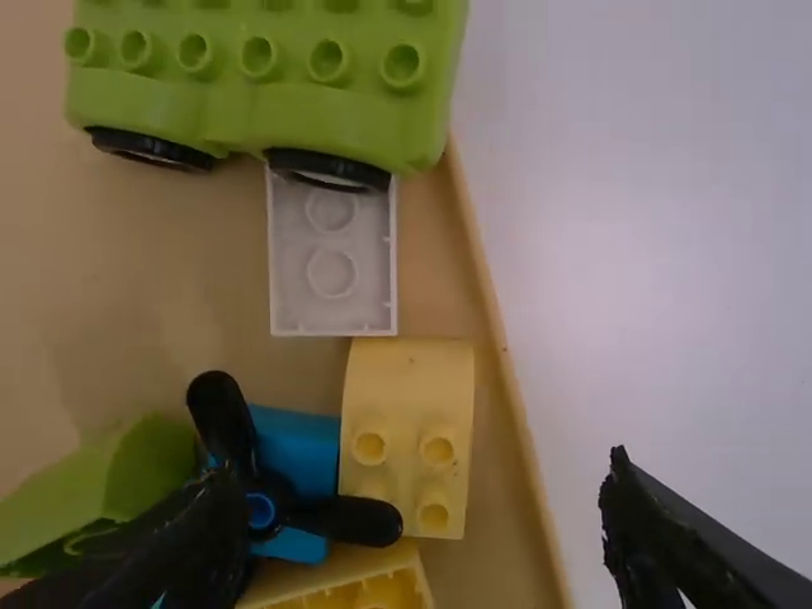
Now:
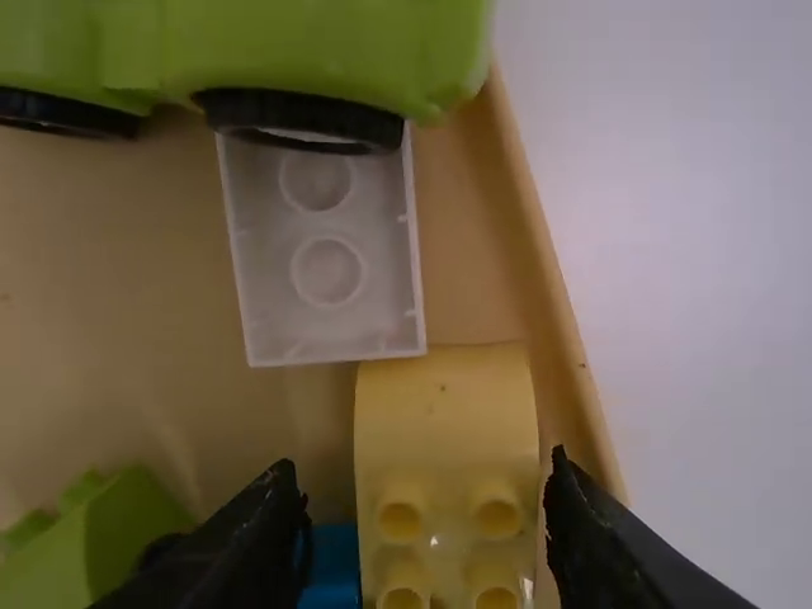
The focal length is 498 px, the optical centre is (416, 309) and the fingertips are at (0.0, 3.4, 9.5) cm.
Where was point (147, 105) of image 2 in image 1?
[226, 152]
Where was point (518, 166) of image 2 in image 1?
[467, 210]
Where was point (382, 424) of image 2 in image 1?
[361, 379]
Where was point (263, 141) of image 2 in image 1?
[298, 181]
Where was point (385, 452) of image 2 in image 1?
[361, 398]
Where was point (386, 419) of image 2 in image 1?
[369, 377]
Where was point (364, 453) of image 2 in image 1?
[347, 398]
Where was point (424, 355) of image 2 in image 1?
[396, 336]
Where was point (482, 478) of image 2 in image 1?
[432, 423]
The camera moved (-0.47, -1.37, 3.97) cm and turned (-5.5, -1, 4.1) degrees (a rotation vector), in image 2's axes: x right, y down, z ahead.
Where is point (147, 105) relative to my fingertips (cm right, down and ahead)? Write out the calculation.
In image 1: (226, 152)
Lens distortion: small
With the camera's turn undone = (226, 152) rotated by (5.5, 1, -4.1) degrees = (217, 113)
Parallax in x = 217 - 147 = 70 px
Pixels from centre = 217 - 416 = -199 px
Depth = (focal length * move right - pixels from centre * move ahead) / parallax = (498 * (-0.47) - (-199) * 3.97) / 70 = (-234.06 - (-790.03)) / 70 = 555.97 / 70 = 7.9 cm
Right of the camera = (x - centre x) * depth / focal length = (147 - 416) * 7.9 / 498 = -4.3 cm
Down from the camera = (y - centre y) * depth / focal length = (105 - 309) * 7.9 / 498 = -3.2 cm
Offset = (right, down, depth) - fingertips = (-4.3, -3.2, 7.9) - (0.0, 3.4, 9.5) = (-4.3, -6.6, -1.6) cm
If I closed now, would that point be between the fingertips? no
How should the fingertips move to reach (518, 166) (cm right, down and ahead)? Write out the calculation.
In image 1: (467, 210)
Lens distortion: small
With the camera's turn undone = (467, 210) rotated by (5.5, 1, -4.1) degrees = (468, 155)
Parallax in x = 468 - 518 = -50 px
Pixels from centre = 468 - 416 = 52 px
Depth = (focal length * move right - pixels from centre * move ahead) / parallax = (498 * (-0.47) - 52 * 3.97) / (-50) = (-234.06 - 206.44) / (-50) = -440.5 / (-50) = 8.8 cm
Right of the camera = (x - centre x) * depth / focal length = (518 - 416) * 8.8 / 498 = 1.8 cm
Down from the camera = (y - centre y) * depth / focal length = (166 - 309) * 8.8 / 498 = -2.5 cm
Offset = (right, down, depth) - fingertips = (1.8, -2.5, 8.8) - (0.0, 3.4, 9.5) = (1.8, -5.9, -0.7) cm
If I closed now, would that point be between the fingertips? no
